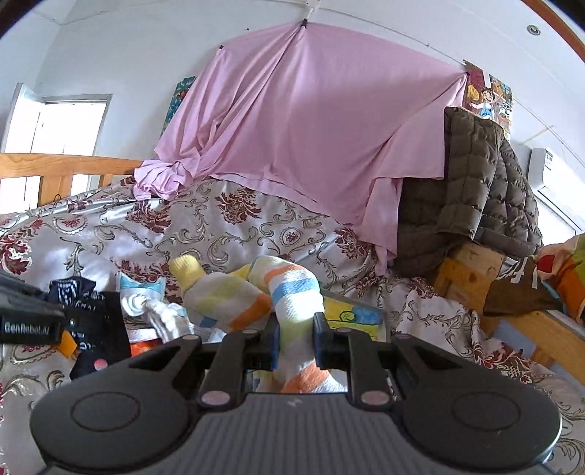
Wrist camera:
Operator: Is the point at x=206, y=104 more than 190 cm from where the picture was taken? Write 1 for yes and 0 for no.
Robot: 0
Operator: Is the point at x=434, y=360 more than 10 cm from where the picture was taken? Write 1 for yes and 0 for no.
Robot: 0
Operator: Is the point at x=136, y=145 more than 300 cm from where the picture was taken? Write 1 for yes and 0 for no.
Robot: 0
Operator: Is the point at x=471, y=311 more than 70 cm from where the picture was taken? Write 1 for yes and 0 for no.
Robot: 0
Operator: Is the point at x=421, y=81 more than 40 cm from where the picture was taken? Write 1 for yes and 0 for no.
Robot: 1
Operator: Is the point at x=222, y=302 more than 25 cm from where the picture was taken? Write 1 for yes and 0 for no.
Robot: 0
